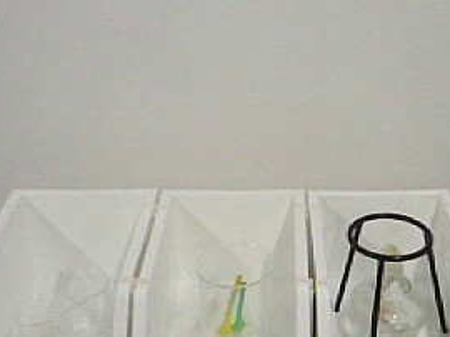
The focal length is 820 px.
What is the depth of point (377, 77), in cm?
90.1
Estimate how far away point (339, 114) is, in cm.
92.1
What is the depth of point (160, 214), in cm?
85.4
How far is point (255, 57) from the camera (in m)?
0.891
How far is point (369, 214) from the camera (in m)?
0.883
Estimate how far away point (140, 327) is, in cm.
71.6
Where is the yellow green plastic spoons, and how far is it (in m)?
(235, 321), 0.818 m
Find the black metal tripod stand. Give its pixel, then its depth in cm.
(355, 229), 88.8 cm
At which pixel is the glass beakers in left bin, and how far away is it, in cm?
(45, 319), 85.3 cm
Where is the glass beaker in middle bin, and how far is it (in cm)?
(232, 312), 83.3 cm
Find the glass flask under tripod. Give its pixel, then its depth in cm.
(390, 319), 82.0 cm
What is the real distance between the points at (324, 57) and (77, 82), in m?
0.270
